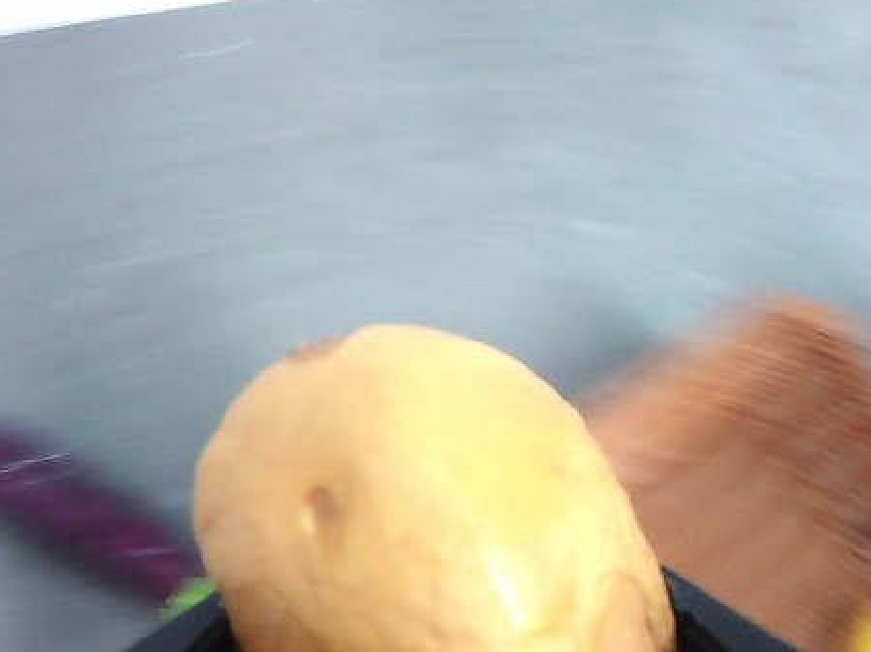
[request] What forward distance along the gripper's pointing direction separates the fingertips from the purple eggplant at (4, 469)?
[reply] 24.8 cm from the fingertips.
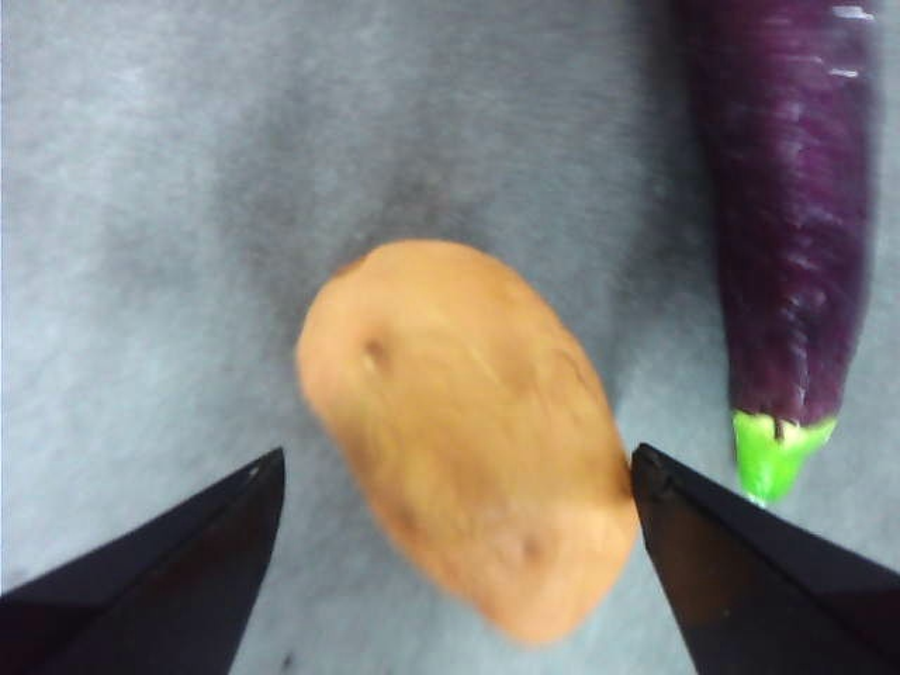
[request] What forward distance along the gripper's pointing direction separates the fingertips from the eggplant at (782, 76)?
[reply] 3.9 cm from the fingertips.
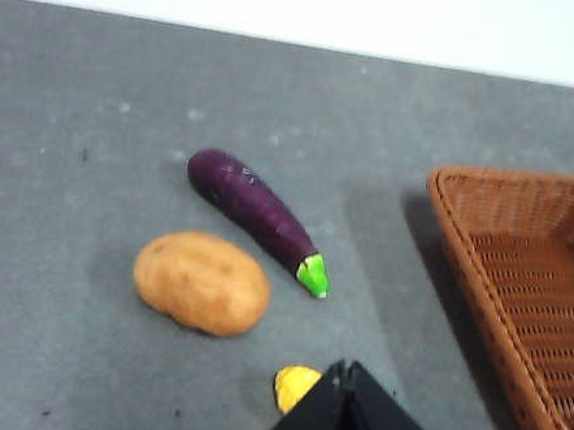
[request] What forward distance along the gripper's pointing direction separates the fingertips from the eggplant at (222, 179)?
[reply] 35.1 cm from the fingertips.
